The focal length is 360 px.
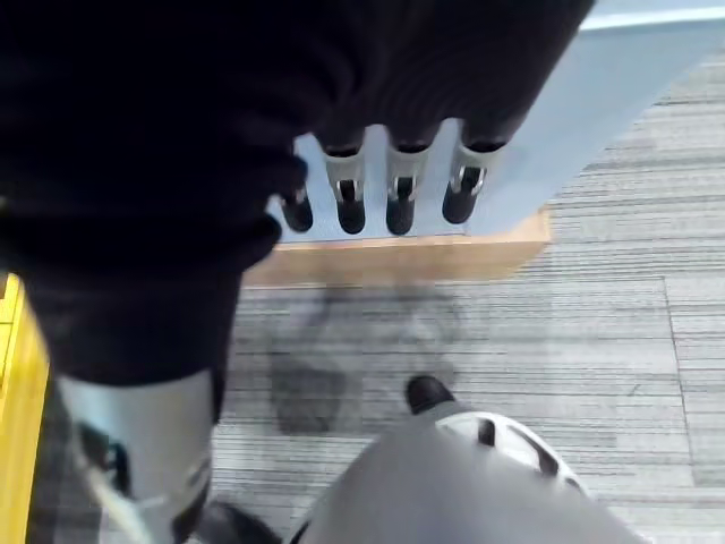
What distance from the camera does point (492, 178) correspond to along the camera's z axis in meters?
0.292

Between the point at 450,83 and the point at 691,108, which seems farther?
the point at 691,108

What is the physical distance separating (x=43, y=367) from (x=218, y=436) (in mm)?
285

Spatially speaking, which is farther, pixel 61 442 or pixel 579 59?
pixel 61 442

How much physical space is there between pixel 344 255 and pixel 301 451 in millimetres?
347

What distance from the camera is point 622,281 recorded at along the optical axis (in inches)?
22.37

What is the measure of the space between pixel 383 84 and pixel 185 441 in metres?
0.089

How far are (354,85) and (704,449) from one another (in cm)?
72.0

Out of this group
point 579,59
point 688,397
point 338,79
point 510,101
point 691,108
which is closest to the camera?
point 338,79

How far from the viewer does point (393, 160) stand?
0.162m

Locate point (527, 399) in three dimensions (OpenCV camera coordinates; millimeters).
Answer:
(281, 170, 558)

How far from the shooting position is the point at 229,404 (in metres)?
0.648

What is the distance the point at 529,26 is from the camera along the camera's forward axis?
6.8 centimetres

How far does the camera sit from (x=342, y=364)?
2.033ft

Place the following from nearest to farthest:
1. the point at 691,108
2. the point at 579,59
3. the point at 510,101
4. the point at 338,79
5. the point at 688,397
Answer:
the point at 338,79
the point at 510,101
the point at 579,59
the point at 688,397
the point at 691,108

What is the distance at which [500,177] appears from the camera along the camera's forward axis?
0.291 m

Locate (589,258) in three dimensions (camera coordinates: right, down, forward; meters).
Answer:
(0.395, -0.050, 0.584)

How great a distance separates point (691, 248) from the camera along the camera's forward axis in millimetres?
560

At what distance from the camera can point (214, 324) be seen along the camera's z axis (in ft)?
0.230

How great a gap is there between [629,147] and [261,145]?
2.513ft

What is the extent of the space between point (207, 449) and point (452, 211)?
16.7cm

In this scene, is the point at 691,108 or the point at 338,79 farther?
the point at 691,108

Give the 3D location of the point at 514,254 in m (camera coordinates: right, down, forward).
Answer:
(0.224, -0.047, 0.478)
